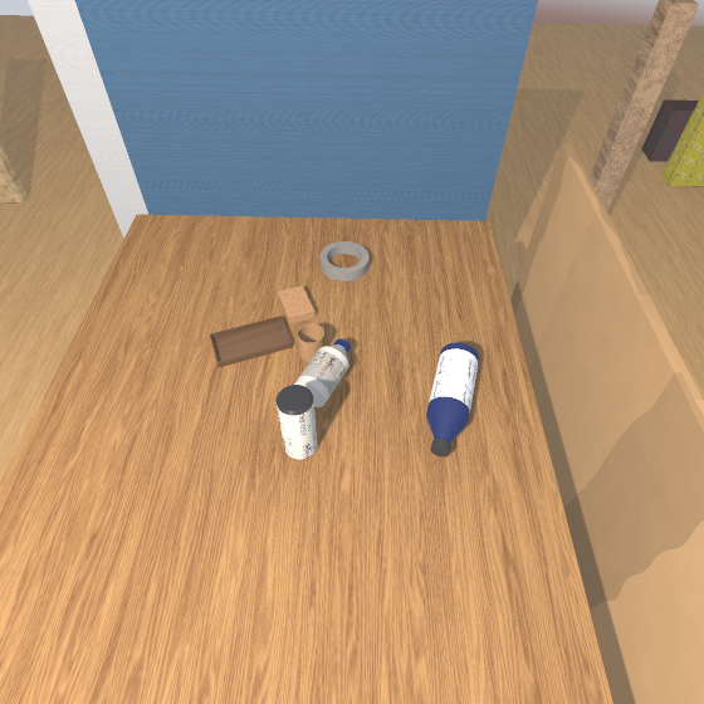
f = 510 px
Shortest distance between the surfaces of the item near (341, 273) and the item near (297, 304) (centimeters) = 7
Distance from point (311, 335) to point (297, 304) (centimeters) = 9
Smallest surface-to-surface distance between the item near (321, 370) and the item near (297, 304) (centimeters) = 10
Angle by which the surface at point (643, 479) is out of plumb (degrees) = 0
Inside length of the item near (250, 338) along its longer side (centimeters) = 14
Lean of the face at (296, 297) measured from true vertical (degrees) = 90
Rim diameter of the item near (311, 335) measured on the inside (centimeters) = 5
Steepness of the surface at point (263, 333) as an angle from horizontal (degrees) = 0
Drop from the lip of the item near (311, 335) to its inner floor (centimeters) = 5
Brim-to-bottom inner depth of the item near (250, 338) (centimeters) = 1
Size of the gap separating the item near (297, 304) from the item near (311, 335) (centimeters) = 6
